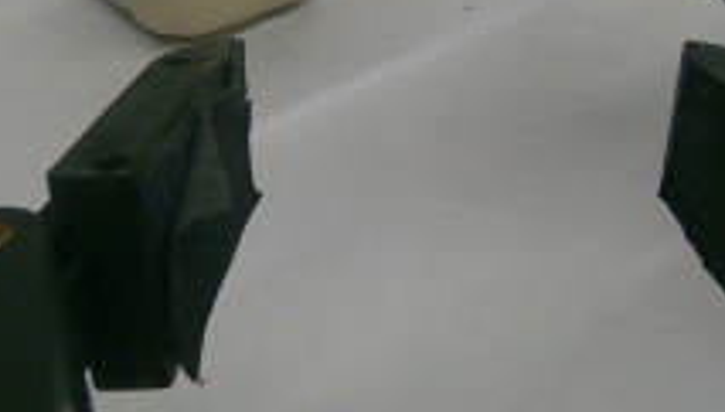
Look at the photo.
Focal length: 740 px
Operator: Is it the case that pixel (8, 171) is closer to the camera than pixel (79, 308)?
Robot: No
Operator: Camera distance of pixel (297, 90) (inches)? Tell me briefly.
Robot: The camera's distance to pixel (297, 90) comes out to 10.8 inches.
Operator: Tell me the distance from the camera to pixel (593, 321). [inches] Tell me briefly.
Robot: Pixel (593, 321) is at a depth of 8.4 inches.
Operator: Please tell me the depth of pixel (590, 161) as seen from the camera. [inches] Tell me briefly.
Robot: Pixel (590, 161) sits 10.2 inches from the camera.
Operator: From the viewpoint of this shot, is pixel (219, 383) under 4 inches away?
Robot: No
